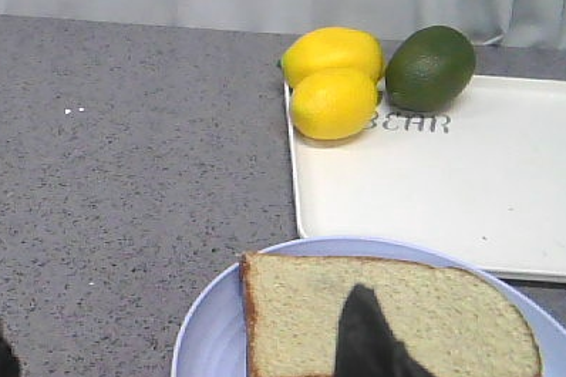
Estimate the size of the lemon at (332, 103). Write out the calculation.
True span: about 6.7 cm
Edges: (290, 103), (376, 103)
Span in the image = 376 - 290 = 86 px
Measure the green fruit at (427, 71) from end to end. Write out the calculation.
True span: about 7.8 cm
Edges: (394, 105), (463, 36)
Span in the image = sqrt((463 - 394)^2 + (105 - 36)^2) = 98 px
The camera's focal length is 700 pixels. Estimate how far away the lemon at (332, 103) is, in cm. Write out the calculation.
Depth = focal length * true span / span in the image = 700 * 6.7 / 86 = 54.5 cm
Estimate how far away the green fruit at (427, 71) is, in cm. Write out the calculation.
Depth = focal length * true span / span in the image = 700 * 7.8 / 98 = 55.7 cm
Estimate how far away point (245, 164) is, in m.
0.55
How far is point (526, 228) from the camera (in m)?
0.50
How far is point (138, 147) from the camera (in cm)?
56.0
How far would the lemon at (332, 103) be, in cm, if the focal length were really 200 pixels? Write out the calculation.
Depth = focal length * true span / span in the image = 200 * 6.7 / 86 = 15.6 cm
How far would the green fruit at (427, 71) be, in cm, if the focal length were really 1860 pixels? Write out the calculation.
Depth = focal length * true span / span in the image = 1860 * 7.8 / 98 = 148.0 cm
